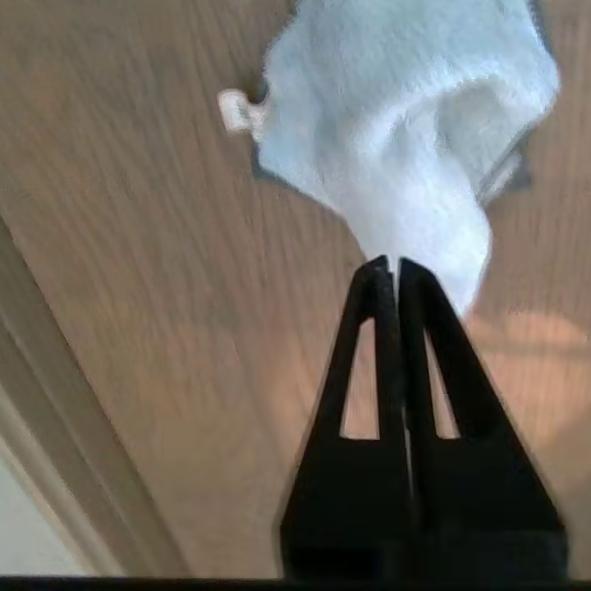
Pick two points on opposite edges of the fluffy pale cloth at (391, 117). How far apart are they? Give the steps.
Actual size: about 11.8 cm
Opposite edges: (265, 67), (517, 167)
Size in the image = sqrt((517 - 265)^2 + (167 - 67)^2) = 271 px
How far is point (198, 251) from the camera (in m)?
0.301
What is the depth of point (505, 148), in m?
0.230
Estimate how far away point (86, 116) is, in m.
0.260
